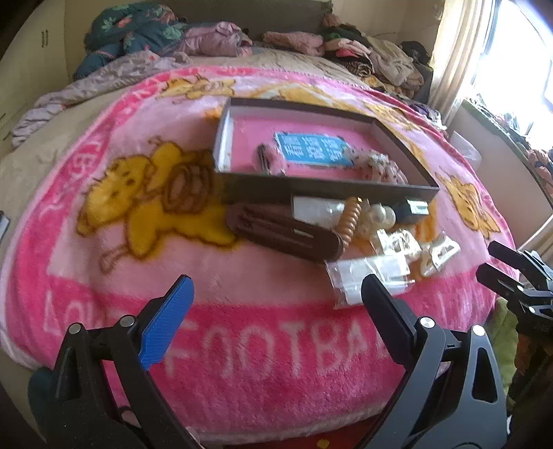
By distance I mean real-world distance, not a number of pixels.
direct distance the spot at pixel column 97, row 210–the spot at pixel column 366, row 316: 30.1 centimetres
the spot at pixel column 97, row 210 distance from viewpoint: 17.9 centimetres
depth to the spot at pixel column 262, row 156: 23.0 centimetres
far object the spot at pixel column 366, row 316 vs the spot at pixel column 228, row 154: the spot at pixel column 228, row 154
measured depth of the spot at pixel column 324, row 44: 129.6 centimetres
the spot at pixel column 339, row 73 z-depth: 92.5 centimetres
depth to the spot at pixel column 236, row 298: 16.3 centimetres
